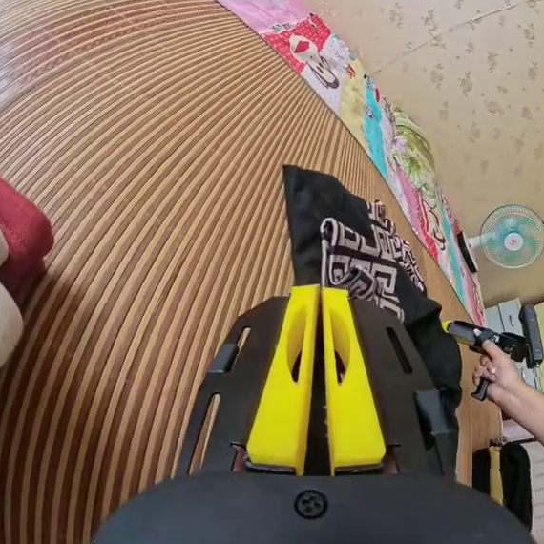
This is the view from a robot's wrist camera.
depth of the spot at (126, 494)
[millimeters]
102
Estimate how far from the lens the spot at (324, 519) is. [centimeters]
3.8
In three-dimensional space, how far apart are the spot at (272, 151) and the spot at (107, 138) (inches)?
7.2
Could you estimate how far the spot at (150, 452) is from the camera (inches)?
4.8
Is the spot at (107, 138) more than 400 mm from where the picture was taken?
No.
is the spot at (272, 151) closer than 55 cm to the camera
Yes.
